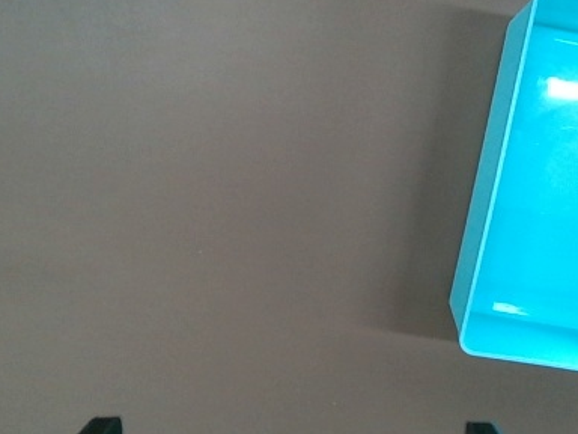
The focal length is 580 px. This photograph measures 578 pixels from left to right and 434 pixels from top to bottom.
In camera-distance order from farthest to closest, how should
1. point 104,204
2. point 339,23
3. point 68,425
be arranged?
1. point 68,425
2. point 104,204
3. point 339,23

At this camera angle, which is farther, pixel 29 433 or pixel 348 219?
pixel 29 433

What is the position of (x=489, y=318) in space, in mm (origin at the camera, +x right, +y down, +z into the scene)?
(208, 105, 586)

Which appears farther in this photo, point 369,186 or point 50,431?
point 50,431

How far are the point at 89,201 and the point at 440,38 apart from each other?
0.39 metres

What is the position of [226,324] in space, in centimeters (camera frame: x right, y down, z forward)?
(-6.5, 11.4, 62.3)

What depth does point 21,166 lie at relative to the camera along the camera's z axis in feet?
2.01

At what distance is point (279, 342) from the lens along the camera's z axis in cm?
62.2

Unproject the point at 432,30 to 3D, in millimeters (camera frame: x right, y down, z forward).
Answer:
(141, -182, 561)

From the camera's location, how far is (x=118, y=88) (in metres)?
0.59

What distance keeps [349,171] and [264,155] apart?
0.288 ft

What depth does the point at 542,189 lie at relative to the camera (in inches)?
22.62

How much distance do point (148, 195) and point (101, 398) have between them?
231 mm

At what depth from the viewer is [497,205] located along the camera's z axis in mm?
581

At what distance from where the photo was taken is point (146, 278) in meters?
0.62

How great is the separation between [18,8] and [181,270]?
0.987 feet

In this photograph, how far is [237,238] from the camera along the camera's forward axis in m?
0.61

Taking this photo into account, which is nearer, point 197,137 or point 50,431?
point 197,137

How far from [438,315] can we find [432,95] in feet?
0.75

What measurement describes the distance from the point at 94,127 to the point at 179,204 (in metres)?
0.11

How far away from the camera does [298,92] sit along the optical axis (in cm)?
58.0

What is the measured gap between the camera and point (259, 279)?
61.2 centimetres

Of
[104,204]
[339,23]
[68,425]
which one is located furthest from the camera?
[68,425]
